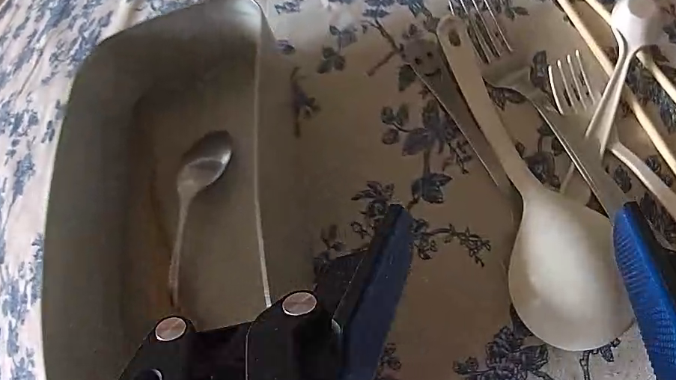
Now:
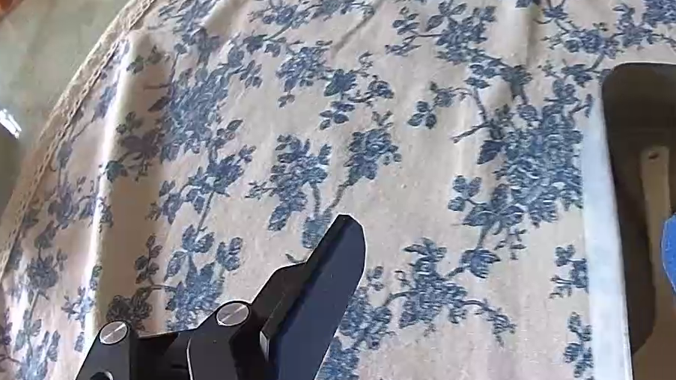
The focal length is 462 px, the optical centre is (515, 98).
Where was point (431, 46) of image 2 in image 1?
[64, 68]
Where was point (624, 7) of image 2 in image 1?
out of view
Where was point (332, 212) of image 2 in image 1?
[5, 228]
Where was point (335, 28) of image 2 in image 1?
[21, 77]
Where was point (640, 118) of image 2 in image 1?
[153, 79]
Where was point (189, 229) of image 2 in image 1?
out of view
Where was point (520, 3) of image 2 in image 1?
out of view
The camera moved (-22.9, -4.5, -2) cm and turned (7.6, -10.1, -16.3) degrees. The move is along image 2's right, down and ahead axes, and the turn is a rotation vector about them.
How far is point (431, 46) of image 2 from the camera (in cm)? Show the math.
In image 1: (64, 68)
Lens distortion: too large to triangulate
Estimated depth ≈ 30.7 cm
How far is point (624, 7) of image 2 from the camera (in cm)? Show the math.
In image 1: out of view, so can't triangulate
Estimated depth ≈ 35.8 cm
